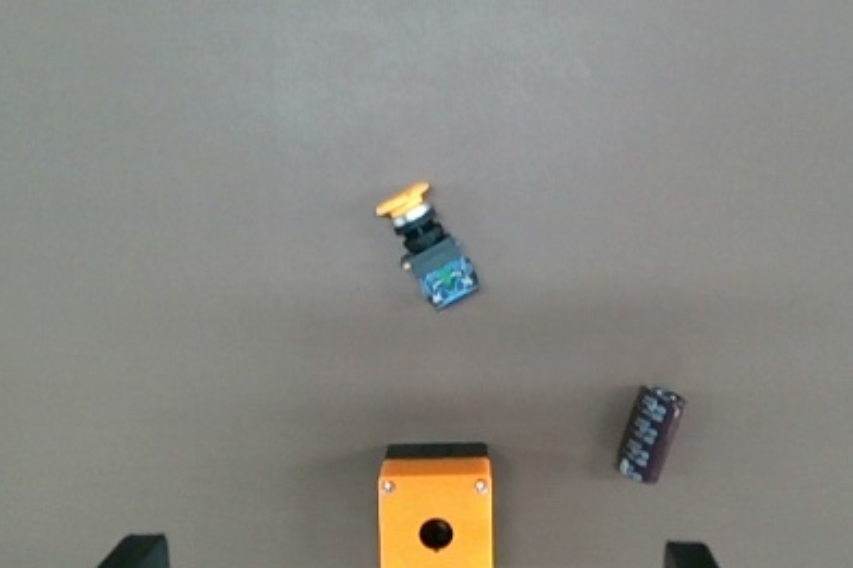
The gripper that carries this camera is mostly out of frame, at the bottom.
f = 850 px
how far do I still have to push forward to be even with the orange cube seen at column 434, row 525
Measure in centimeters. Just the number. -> 36
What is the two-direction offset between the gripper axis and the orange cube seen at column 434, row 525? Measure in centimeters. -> left: 2, down: 16
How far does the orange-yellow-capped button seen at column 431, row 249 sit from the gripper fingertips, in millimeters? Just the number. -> 391
